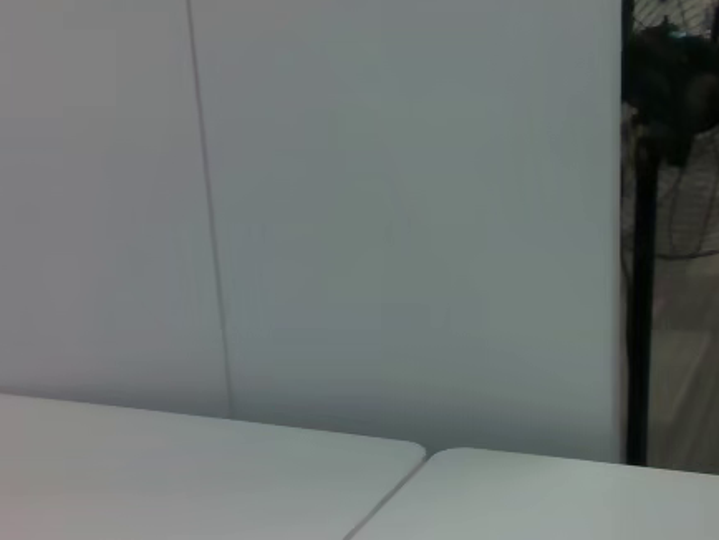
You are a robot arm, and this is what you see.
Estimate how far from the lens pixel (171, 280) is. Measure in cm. It's roughly 104.3 centimetres from the lens.
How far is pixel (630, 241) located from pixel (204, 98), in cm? approx 100.3 centimetres
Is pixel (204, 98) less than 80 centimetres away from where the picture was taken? No
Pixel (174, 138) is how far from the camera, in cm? Roughly 100.9 centimetres from the viewpoint.
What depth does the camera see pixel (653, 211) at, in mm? 1744 millimetres, roughly.
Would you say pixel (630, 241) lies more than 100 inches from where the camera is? No
